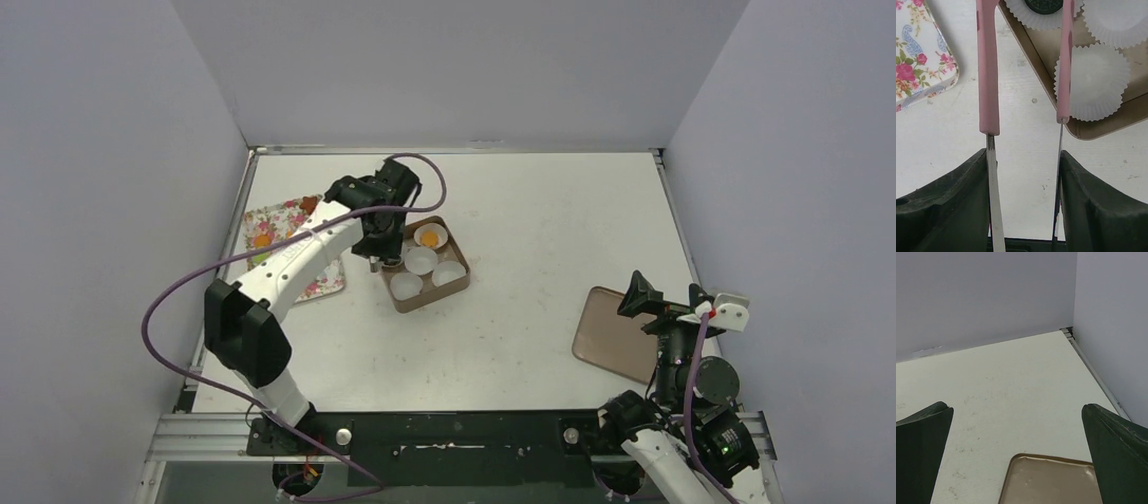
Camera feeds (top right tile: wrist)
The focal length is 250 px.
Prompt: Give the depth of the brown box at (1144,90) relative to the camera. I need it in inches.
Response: 10.6

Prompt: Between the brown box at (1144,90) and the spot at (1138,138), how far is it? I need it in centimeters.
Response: 6.1

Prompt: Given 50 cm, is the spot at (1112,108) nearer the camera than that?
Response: yes

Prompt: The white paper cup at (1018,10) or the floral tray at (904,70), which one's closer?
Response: white paper cup

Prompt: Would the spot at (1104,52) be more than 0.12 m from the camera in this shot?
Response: yes

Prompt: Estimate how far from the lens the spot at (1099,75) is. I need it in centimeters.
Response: 27.1

